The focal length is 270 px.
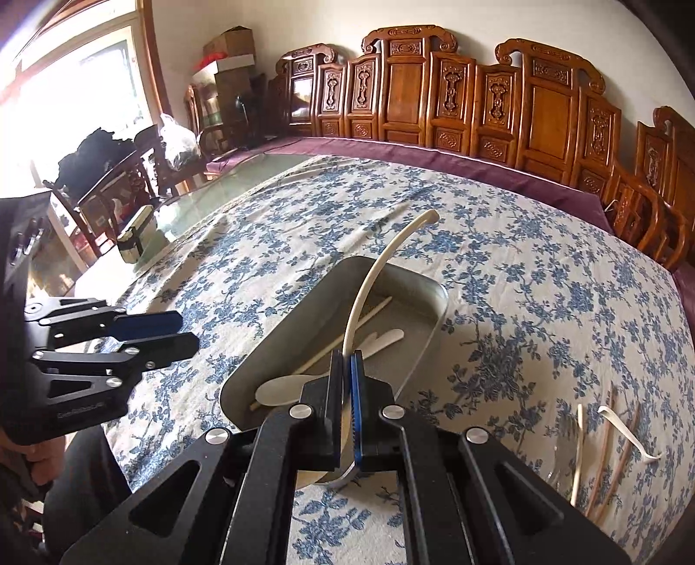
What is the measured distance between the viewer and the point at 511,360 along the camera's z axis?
0.773 ft

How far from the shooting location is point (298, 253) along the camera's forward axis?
0.40 m

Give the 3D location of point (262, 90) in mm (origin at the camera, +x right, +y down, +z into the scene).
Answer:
(-620, -1502, 1493)

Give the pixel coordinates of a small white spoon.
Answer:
(629, 435)

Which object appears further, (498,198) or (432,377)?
(498,198)

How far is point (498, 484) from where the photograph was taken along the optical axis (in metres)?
0.04

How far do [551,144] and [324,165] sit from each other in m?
0.97

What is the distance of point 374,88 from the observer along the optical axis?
3.598 ft

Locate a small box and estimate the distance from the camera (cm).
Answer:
(135, 234), 45.5 cm

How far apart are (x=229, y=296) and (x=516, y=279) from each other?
39.6cm

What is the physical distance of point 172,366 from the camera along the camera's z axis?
0.27m

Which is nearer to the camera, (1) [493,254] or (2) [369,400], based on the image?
(2) [369,400]

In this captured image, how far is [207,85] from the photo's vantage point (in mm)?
1256

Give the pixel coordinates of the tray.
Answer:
[434,322]

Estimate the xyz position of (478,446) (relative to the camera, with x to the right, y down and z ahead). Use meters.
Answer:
(0.038, 0.043, 0.060)

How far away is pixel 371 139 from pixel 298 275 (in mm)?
1230

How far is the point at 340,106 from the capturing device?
49.73 inches

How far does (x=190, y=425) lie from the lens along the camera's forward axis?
21.9cm

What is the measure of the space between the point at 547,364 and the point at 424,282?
0.554 feet

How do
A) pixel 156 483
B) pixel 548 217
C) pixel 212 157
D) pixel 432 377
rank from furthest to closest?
pixel 212 157 → pixel 548 217 → pixel 432 377 → pixel 156 483
